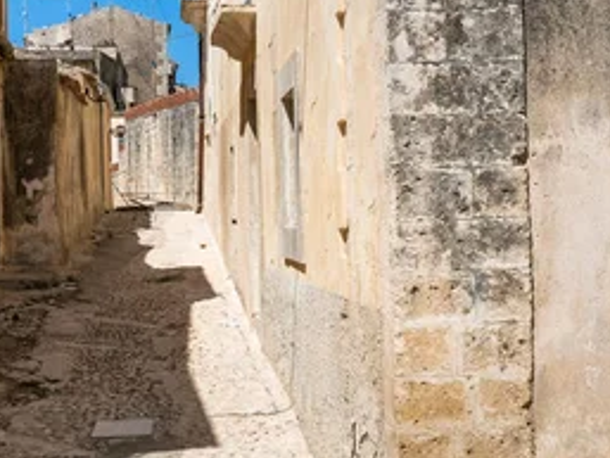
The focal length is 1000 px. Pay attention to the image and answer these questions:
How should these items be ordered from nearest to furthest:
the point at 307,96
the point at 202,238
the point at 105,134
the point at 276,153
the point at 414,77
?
the point at 414,77, the point at 307,96, the point at 276,153, the point at 202,238, the point at 105,134

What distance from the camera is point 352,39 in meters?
4.66

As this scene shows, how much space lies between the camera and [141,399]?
25.0 feet

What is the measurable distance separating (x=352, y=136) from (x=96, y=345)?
526 centimetres

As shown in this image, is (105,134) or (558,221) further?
(105,134)

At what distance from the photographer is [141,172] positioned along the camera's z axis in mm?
32738

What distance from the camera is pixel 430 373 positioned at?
13.4 ft

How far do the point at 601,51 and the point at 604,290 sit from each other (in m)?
1.00

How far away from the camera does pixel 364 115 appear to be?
4458 millimetres

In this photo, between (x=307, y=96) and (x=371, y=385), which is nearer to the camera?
(x=371, y=385)

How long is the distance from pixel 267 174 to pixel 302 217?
2.31 metres

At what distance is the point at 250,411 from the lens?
7.26 metres

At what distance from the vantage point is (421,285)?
4071mm

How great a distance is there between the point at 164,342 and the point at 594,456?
5.74 m

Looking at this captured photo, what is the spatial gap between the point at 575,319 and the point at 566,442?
1.68 ft

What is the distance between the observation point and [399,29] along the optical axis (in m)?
4.07

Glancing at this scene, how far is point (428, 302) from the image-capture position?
161 inches

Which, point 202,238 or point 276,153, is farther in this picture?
point 202,238

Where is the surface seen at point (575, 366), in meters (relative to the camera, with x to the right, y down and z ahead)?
(1.12, 0.57, 4.22)

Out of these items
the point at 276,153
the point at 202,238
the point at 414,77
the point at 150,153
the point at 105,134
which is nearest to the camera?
the point at 414,77

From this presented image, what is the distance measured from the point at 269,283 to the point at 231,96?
5.11 meters

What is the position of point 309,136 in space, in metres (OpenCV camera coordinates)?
(0.03, -0.55, 5.94)

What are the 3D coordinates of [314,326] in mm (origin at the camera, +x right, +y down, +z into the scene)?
(54, 571, 5896)
